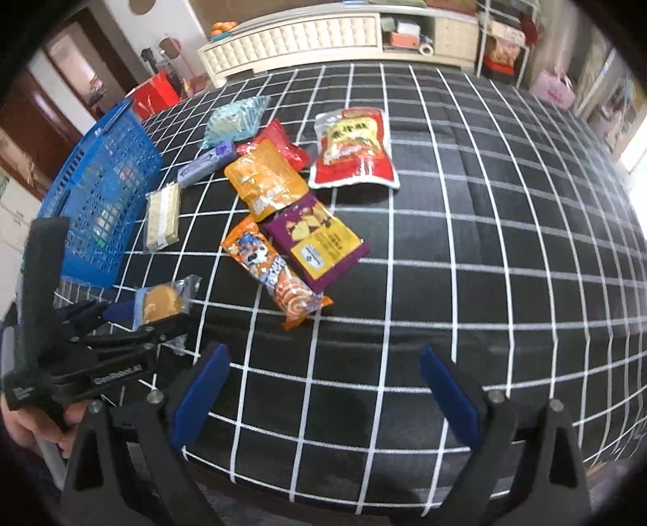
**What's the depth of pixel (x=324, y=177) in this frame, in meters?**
0.211 meters

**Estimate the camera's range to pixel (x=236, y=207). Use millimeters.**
233 millimeters

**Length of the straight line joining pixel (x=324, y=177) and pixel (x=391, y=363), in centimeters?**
16.5 centimeters

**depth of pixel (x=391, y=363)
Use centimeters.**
15.9 centimeters

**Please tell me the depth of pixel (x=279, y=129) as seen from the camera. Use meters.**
0.240 meters

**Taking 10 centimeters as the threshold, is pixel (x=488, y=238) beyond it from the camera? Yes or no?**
Yes

